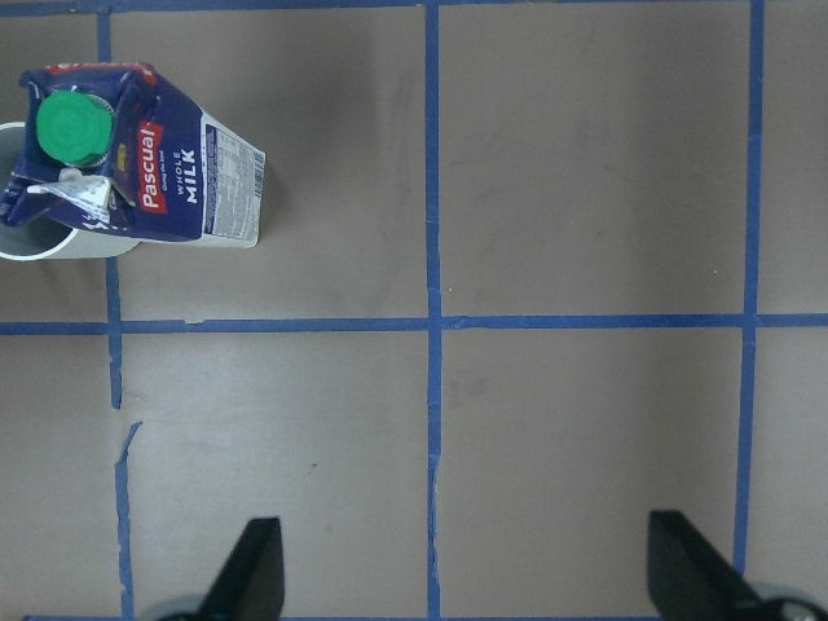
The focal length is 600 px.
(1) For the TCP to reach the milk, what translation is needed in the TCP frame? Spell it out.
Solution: Left by six inches, up by four inches and forward by five inches
